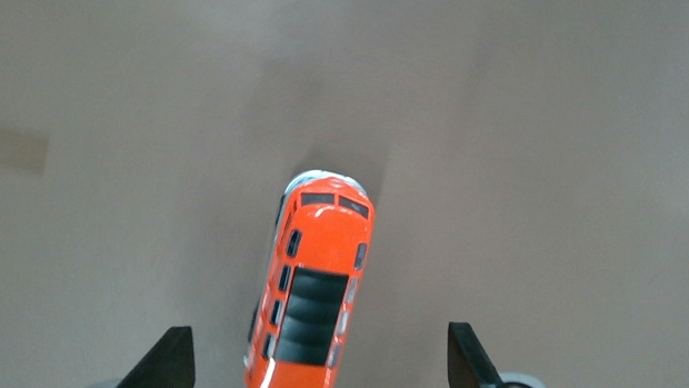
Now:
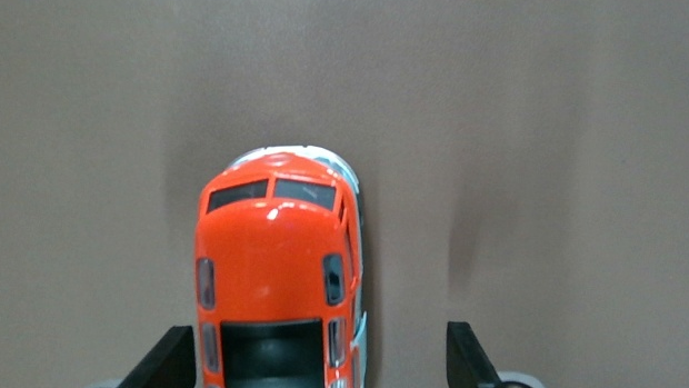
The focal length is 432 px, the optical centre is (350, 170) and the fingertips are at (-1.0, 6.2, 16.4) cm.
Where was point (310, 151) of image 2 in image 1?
[348, 180]
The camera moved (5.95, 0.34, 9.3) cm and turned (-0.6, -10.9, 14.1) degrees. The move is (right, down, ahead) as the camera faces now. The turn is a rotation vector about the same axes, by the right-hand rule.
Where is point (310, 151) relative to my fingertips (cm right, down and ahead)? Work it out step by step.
Match in image 1: (348, 180)
Lens distortion: small
Without the rotation = (348, 180) rotated by (0.6, 10.9, -14.1) degrees = (432, 166)
Disparity in x = 432 − 310 = 122 px
Pixels from centre = 432 − 350 = 82 px
Depth = (focal length × move right − pixels from centre × move ahead) / disparity = (432 × 5.95 − 82 × 9.3) / 122 = (2570.4 − 762.6) / 122 = 1807.8 / 122 = 14.8 cm
Right of the camera = (x − centre x) × depth / focal length = (310 − 350) × 14.8 / 432 = -1.4 cm
Down from the camera = (y − centre y) × depth / focal length = (151 − 170) × 14.8 / 432 = -0.7 cm
Offset = (right, down, depth) − fingertips = (-1.4, -0.7, 14.8) − (-1.0, 6.2, 16.4) = (-0.4, -6.9, -1.6) cm
If I closed now, would that point be between the fingertips? no
